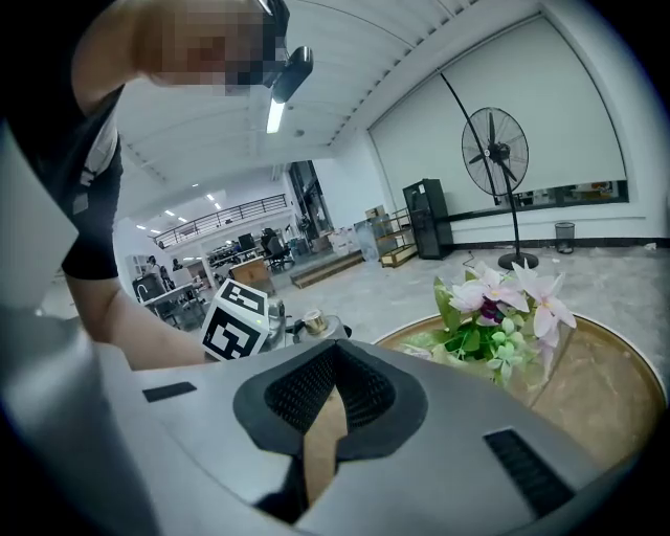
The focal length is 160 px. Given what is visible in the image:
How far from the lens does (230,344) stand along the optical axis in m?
0.136

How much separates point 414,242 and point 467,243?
3.063 ft

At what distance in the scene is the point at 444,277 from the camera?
1434mm

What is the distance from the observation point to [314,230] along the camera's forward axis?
580.0cm

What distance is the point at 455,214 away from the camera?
2.031 metres

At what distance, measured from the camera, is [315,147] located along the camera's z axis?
338.9 cm

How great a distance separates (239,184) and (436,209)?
233.64 inches

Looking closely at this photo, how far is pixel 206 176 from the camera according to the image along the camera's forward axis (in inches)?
97.36

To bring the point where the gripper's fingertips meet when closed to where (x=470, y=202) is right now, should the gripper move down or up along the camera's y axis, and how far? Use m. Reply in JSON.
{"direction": "up", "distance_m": 0.914}

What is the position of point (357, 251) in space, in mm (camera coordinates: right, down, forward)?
(513, -263, 3686)

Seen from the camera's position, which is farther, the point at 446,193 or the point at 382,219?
the point at 382,219

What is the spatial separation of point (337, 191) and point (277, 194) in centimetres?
256.2

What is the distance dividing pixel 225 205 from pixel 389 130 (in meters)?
5.449

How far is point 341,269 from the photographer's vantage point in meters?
3.191

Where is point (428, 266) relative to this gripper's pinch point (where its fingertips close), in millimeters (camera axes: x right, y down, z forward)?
(1210, -7, 1770)

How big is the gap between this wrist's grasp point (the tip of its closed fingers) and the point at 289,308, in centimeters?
215.1

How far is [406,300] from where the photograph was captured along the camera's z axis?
1321 millimetres

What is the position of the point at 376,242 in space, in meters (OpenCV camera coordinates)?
(0.725, -0.368, 2.760)

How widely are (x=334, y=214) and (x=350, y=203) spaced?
0.888 m

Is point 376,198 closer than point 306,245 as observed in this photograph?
Yes

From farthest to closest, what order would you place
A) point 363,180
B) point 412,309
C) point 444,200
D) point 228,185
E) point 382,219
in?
point 228,185 → point 363,180 → point 382,219 → point 444,200 → point 412,309

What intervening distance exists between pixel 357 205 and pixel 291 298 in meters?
2.636

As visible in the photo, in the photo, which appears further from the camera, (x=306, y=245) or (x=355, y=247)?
(x=306, y=245)

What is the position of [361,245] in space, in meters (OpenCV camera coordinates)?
(0.532, -0.357, 3.196)

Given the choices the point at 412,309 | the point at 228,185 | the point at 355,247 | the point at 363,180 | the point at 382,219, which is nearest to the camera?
the point at 412,309

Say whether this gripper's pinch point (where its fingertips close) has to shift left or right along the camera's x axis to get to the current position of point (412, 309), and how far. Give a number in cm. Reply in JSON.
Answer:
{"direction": "right", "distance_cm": 62.4}

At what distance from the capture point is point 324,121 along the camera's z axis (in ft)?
8.372
